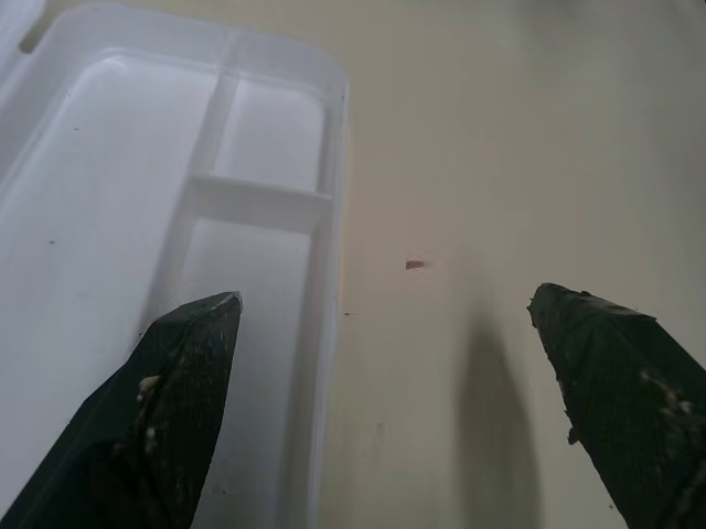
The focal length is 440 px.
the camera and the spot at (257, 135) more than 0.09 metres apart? yep
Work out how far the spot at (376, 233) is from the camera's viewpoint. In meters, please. 0.127
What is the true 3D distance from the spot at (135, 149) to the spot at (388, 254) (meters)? 0.080
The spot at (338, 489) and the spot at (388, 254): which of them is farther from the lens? spot at (388, 254)
